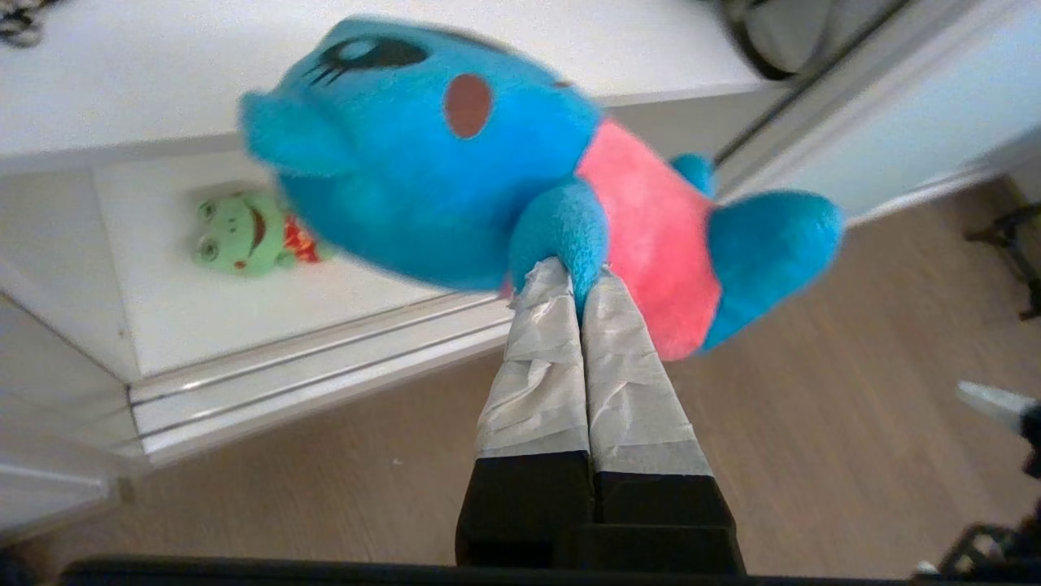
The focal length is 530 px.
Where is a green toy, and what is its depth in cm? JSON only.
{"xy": [254, 241], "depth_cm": 70.3}
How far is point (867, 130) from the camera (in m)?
0.56
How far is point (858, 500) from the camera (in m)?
1.10
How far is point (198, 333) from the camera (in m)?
0.71
